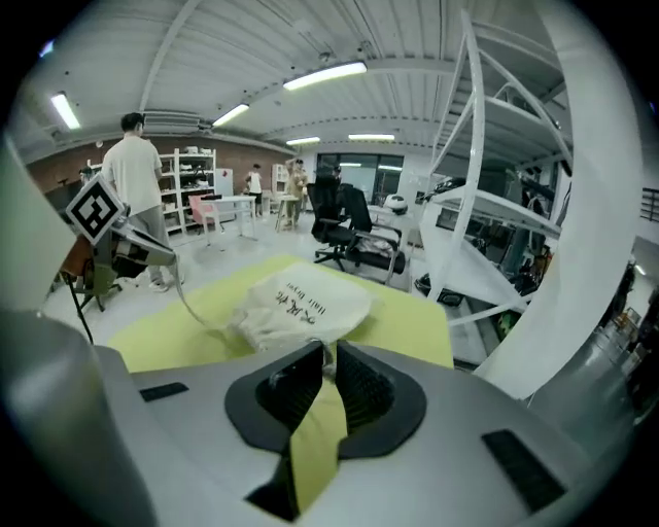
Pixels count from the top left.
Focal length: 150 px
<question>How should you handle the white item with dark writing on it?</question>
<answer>Pinch a loose fold gently between your fingers and lift slowly so it doesn't tear or slip.</answer>
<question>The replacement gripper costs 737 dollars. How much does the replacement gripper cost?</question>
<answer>The replacement gripper costs 737 dollars.</answer>
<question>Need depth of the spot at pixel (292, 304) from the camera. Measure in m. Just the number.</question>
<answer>0.32</answer>
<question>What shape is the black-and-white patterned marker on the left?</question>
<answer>A square, tilted like a diamond</answer>
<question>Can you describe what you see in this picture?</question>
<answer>A gripper is at a light yellow-green surface with a white, printed item on it, in a large workshop-like room with people, office chairs, shelves and a white metal rack.</answer>
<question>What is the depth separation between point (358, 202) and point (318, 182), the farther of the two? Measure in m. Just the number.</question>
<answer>0.33</answer>
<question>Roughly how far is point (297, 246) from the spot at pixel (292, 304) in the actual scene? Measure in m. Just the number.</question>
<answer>2.34</answer>
